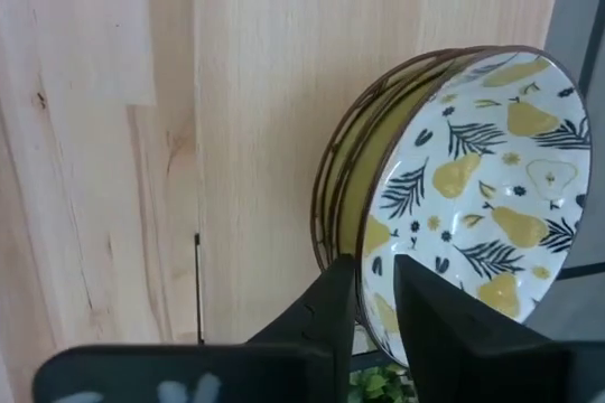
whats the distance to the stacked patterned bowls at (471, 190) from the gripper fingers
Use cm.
7.2 centimetres
